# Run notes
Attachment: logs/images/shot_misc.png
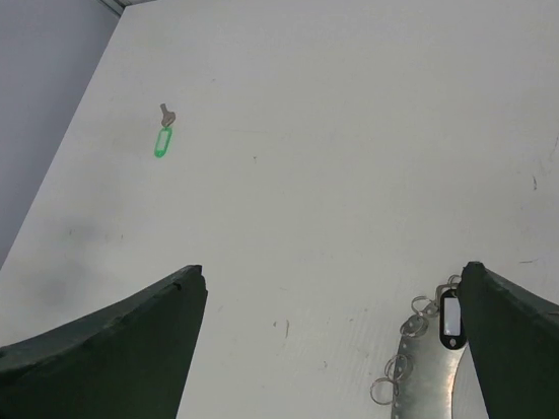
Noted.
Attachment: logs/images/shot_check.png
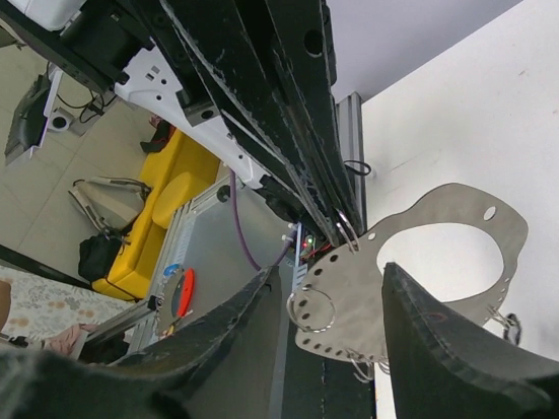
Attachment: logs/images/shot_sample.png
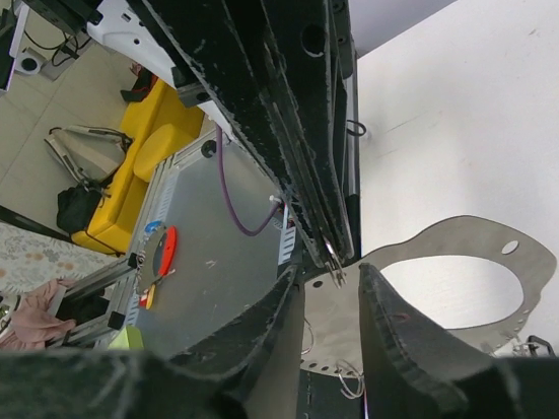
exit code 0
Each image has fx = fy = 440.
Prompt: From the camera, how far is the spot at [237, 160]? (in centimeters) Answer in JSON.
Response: {"answer_cm": 84.5}

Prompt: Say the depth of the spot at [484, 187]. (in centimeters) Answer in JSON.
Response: {"answer_cm": 43.6}

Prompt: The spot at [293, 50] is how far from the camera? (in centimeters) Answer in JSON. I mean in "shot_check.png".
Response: {"answer_cm": 15.8}

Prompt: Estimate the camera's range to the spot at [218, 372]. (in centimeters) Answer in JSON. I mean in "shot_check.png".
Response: {"answer_cm": 7.0}

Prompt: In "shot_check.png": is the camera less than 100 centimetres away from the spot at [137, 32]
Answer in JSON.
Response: {"answer": true}

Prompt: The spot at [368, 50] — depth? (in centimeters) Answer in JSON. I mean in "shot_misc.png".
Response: {"answer_cm": 51.1}

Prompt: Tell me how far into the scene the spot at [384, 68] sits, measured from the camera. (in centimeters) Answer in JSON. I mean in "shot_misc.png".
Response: {"answer_cm": 48.6}

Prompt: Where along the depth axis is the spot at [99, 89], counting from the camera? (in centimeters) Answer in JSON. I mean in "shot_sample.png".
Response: {"answer_cm": 300.8}

